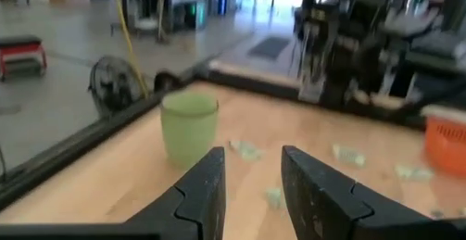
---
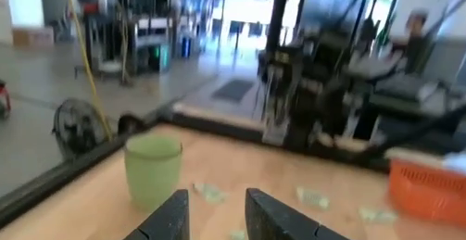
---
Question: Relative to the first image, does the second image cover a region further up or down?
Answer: up

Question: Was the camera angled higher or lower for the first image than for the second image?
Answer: lower

